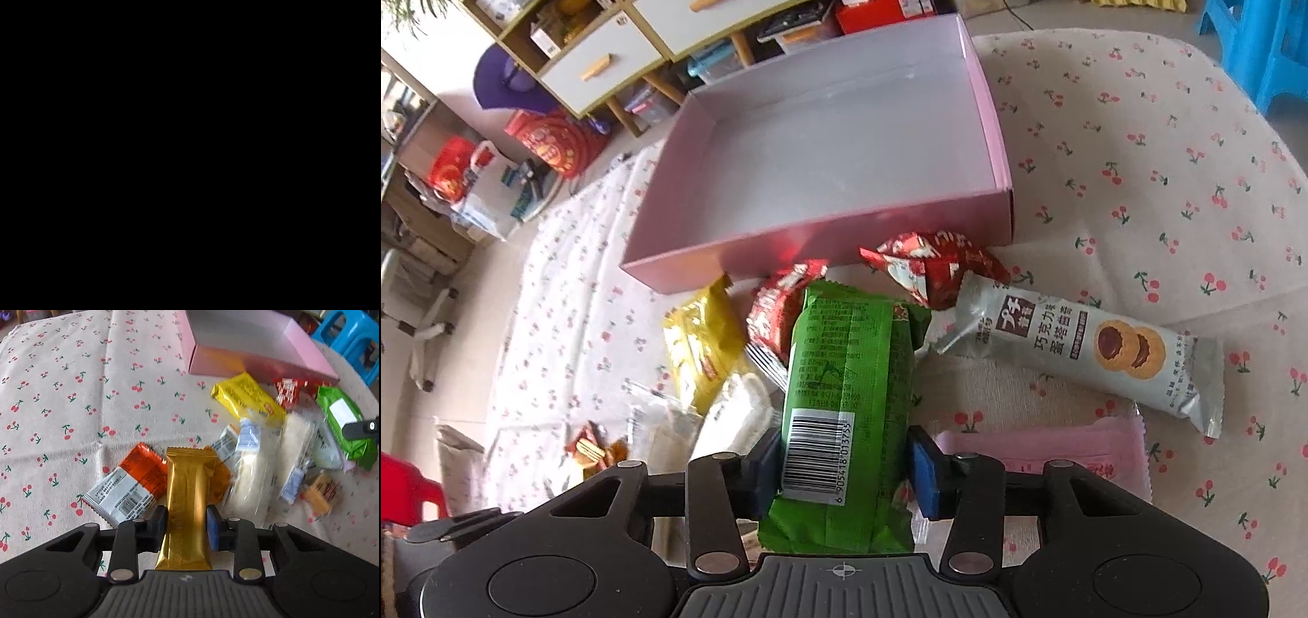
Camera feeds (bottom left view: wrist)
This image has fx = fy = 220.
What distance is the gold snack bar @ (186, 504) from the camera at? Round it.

14 centimeters.

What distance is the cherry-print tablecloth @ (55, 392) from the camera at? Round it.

21 centimeters.

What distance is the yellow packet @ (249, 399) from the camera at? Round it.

22 centimeters.

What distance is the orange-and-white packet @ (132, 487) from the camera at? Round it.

17 centimeters.

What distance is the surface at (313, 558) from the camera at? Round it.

6 centimeters.

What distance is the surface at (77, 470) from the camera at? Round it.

18 centimeters.

